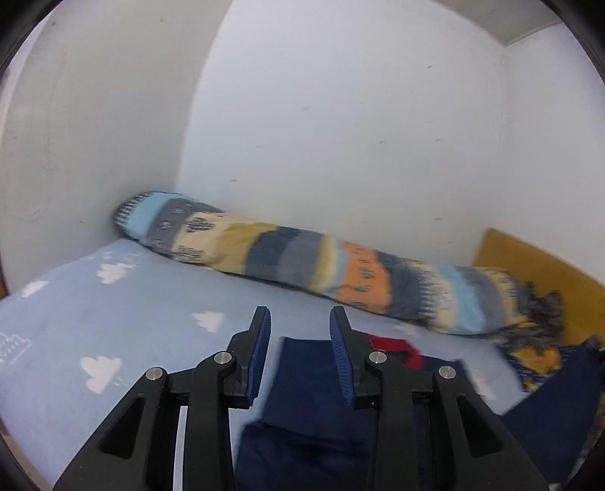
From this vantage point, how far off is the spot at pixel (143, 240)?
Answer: Roughly 0.781m.
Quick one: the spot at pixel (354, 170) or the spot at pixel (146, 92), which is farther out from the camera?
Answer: the spot at pixel (354, 170)
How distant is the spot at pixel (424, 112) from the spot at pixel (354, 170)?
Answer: It comes to 0.589m.
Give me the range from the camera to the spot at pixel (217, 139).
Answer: It's 1.188m away.
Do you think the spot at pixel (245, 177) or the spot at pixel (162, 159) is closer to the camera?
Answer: The closer one is the spot at pixel (162, 159).
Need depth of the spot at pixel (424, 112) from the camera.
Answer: It's about 1.041m away.
